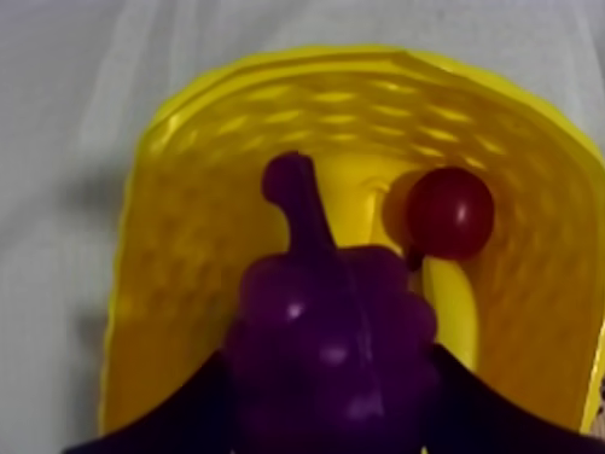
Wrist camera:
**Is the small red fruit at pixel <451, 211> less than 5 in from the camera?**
No.

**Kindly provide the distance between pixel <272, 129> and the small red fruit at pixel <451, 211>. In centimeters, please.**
Roughly 10.1 cm.

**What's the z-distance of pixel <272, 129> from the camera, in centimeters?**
Roughly 22.3 cm.

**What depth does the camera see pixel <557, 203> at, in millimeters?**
Roughly 190 mm.

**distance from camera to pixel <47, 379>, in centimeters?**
Roughly 29.8 cm.

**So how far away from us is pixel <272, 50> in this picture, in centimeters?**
Roughly 29.4 cm.

